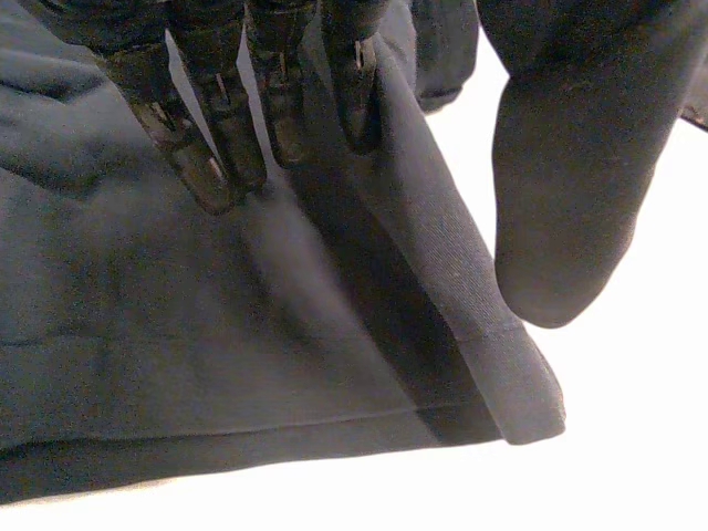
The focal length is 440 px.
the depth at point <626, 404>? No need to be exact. Approx. 8 in.
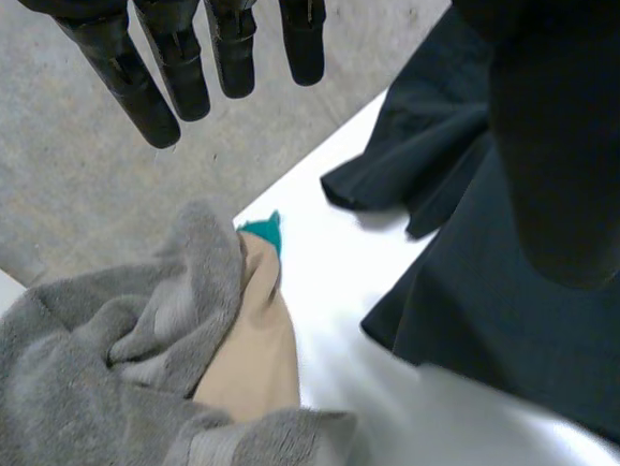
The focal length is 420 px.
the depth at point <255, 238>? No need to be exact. Approx. 20 in.
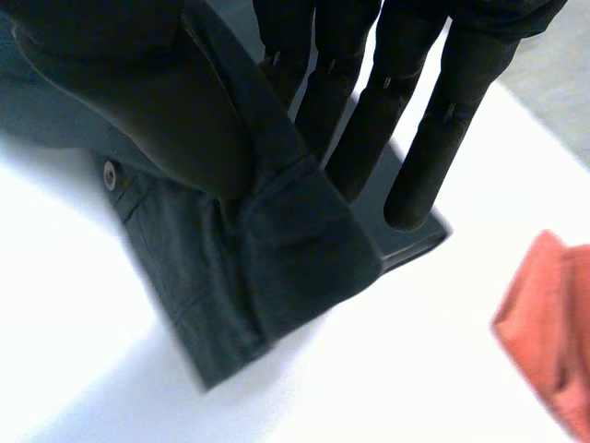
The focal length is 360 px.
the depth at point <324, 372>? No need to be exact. Approx. 9 in.
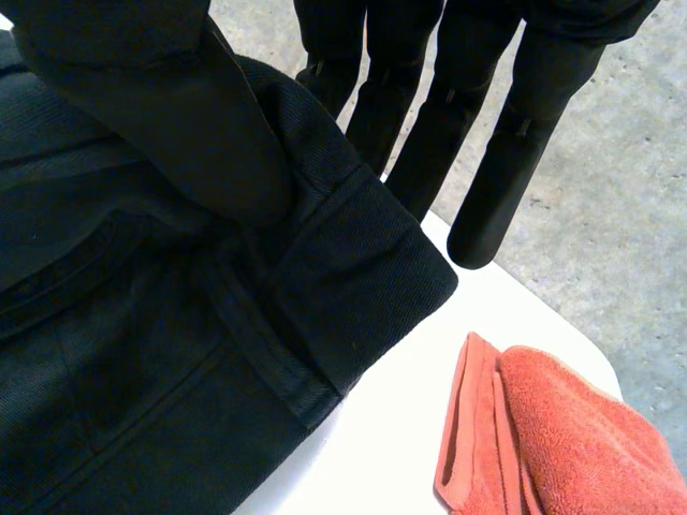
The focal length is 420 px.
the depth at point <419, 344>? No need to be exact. Approx. 15 in.
